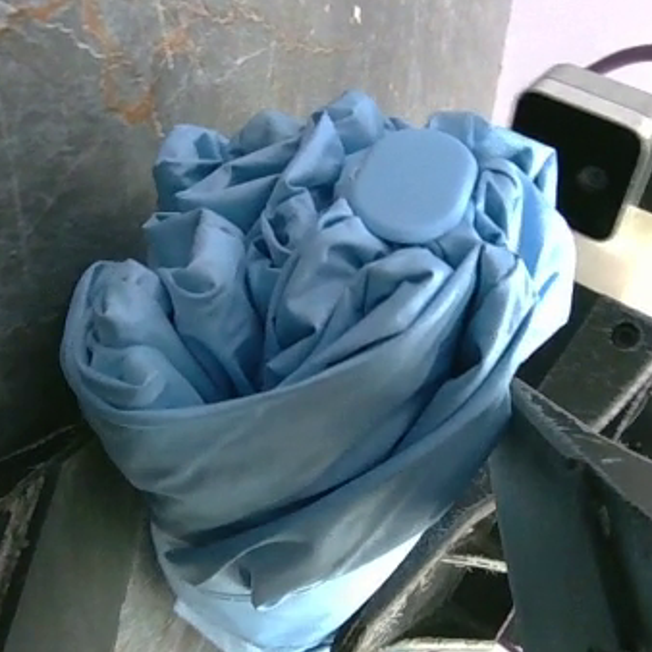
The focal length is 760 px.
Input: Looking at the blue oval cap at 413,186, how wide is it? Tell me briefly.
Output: Roughly 1.6 centimeters.
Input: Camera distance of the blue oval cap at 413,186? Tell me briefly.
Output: 10.2 centimeters.
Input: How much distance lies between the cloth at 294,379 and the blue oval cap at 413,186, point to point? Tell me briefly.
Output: Around 3.0 centimeters, point to point.
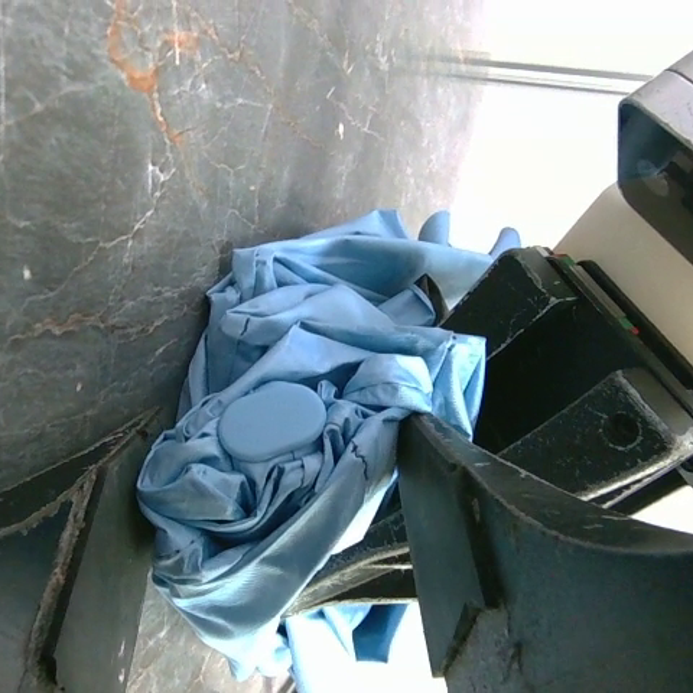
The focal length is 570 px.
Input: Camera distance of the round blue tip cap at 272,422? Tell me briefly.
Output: 12.2 centimeters.
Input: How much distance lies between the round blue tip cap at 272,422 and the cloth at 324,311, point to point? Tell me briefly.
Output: Around 3.8 centimeters, point to point.
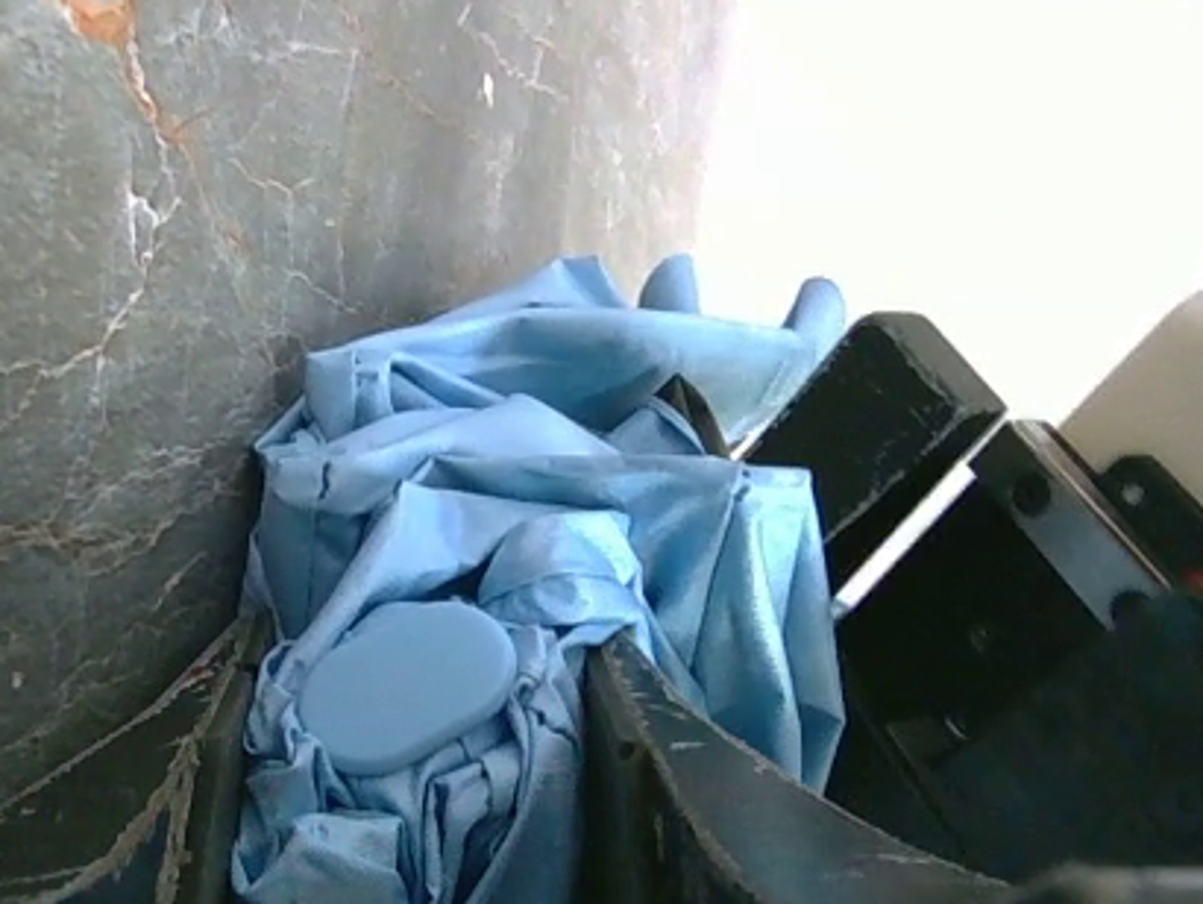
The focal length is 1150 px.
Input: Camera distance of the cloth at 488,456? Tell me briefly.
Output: 14.0 centimeters.
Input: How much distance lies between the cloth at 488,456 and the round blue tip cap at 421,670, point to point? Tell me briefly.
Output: Around 3.4 centimeters, point to point.
